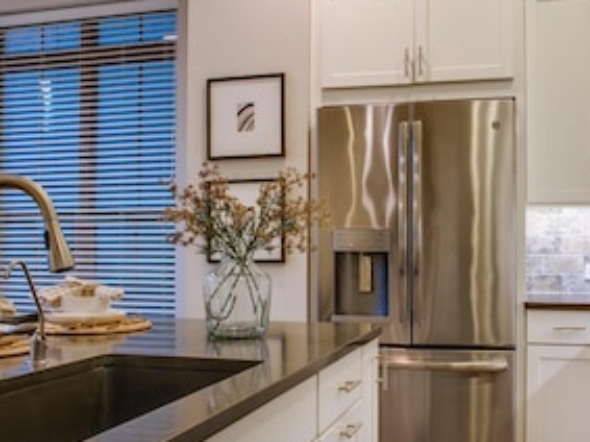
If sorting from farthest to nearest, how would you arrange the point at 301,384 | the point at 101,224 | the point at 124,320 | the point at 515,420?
the point at 101,224, the point at 515,420, the point at 124,320, the point at 301,384

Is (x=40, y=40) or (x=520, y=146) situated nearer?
(x=520, y=146)

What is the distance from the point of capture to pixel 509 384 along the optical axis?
302 centimetres

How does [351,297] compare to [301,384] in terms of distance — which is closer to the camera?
[301,384]

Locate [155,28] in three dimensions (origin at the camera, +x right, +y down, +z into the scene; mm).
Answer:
(-884, -1236, 4560)

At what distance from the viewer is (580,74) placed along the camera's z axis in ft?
10.9

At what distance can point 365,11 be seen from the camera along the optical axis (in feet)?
11.0

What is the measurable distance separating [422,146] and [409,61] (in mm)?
439

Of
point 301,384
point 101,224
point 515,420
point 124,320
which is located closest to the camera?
point 301,384

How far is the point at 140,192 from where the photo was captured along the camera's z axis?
14.9ft

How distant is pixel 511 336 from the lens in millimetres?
3032

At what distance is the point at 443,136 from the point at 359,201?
1.60ft

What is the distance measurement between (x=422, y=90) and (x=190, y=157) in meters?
1.25

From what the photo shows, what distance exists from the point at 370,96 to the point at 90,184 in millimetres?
2198

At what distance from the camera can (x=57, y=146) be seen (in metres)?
4.75

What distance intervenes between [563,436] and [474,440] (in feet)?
1.37

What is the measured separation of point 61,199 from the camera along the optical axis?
474cm

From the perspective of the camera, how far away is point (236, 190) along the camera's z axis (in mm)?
3525

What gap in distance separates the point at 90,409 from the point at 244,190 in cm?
206

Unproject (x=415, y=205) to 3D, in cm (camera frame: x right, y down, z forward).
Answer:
(57, -7, 313)

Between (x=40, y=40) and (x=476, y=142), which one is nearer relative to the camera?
(x=476, y=142)

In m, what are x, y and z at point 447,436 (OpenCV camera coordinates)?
(0.70, 0.99, 3.05)

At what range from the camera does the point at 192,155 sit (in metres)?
3.64
